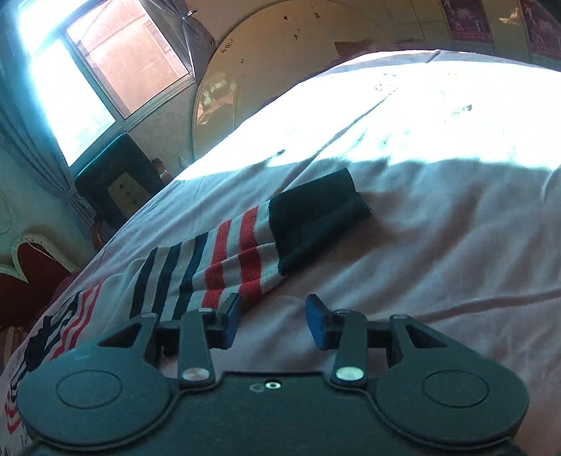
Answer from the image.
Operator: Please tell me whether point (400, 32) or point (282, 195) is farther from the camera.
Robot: point (400, 32)
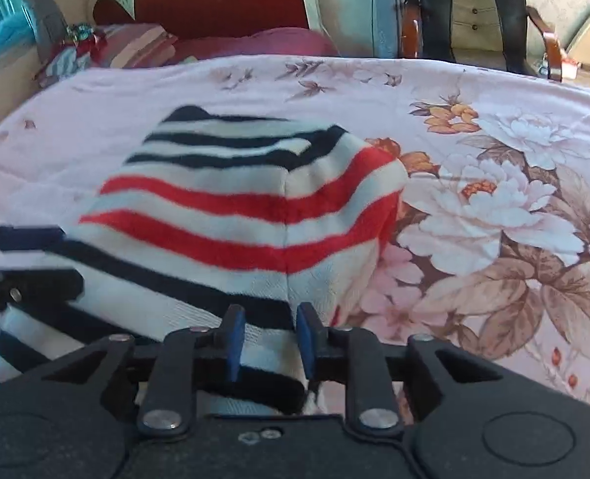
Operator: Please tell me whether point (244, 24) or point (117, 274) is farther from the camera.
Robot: point (244, 24)
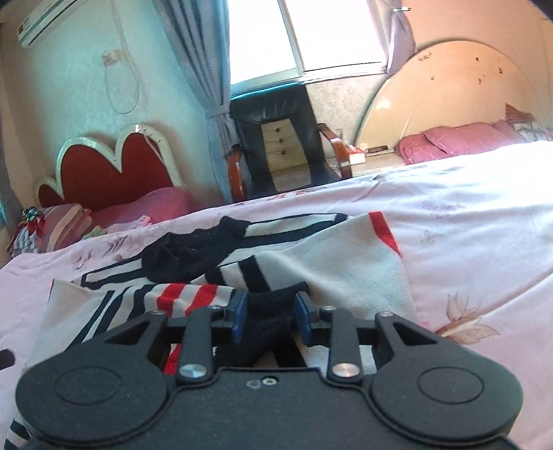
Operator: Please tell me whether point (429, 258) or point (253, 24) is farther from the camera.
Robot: point (253, 24)
